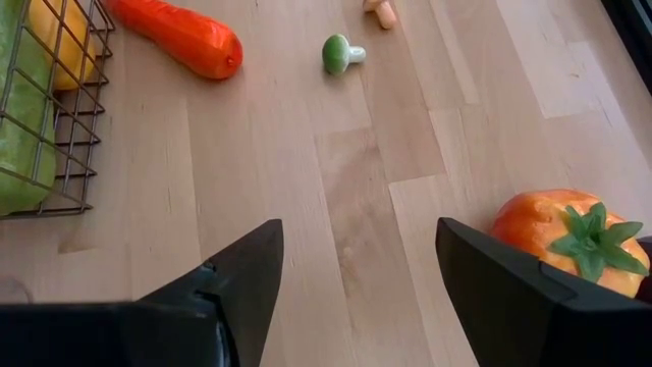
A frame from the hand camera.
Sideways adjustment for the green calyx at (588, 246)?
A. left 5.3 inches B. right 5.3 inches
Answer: B
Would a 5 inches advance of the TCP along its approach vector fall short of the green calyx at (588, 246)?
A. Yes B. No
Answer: B
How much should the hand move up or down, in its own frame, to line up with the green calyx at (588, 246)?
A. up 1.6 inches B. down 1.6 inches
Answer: B
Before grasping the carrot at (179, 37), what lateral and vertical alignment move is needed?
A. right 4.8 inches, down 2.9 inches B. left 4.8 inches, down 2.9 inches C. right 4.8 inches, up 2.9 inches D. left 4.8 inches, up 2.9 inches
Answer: D
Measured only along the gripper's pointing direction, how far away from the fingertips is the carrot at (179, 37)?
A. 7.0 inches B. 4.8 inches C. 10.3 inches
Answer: A
